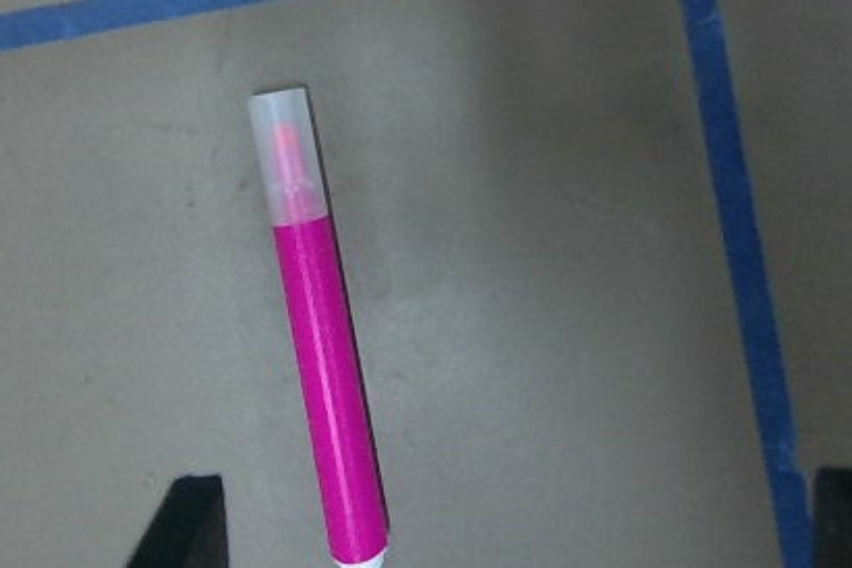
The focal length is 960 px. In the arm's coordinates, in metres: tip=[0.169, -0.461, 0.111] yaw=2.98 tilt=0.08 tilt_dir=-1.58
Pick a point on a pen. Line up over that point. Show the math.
Pen: pixel (324, 363)
Going straight down, the gripper lands at: (491, 344)
Gap right in the image: about -0.045 m
Gap up in the image: about -0.002 m
Image right, in the arm's axes = (cos(yaw), sin(yaw)) = (cos(2.98), sin(2.98)) = (-0.987, 0.161)
Image up, in the arm's axes = (-sin(yaw), cos(yaw)) = (-0.161, -0.987)
Move = gap right * image right + gap up * image up = -0.045 * (-0.987, 0.161) + (-0.002) * (-0.161, -0.987) = (0.045, -0.005) m
Target = tip + move = (0.169, -0.461) + (0.045, -0.005) = (0.214, -0.466) m
Length of the move = sqrt(0.045^2 + (-0.005)^2) = 0.045 m
Lined up to begin with (within 0.02 m)? 0.045 >= 0.02, so no
